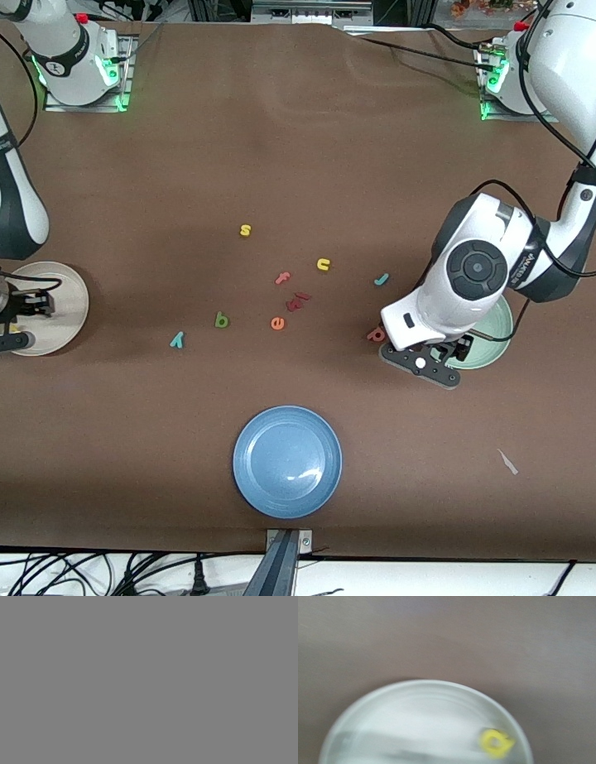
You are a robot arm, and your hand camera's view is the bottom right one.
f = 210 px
> What gripper opening do I need for the motion-blurred yellow letter at pixel [497, 743]? A rough figure will do.
around 3 centimetres
